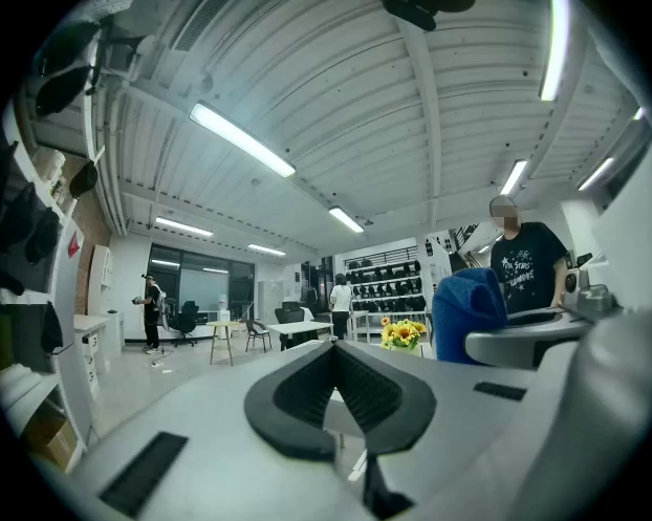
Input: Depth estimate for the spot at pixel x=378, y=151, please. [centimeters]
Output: The spot at pixel x=378, y=151 sits about 180.4 centimeters away.
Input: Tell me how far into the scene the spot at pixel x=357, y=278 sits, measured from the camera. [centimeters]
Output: That's 416.5 centimeters.
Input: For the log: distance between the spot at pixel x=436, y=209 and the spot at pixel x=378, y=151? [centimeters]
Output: My estimate is 196.4 centimeters.
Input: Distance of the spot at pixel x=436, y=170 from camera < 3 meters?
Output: yes
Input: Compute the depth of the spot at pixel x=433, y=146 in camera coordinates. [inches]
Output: Its depth is about 55.5 inches.
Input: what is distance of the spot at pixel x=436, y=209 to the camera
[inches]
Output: Around 111.4 inches.
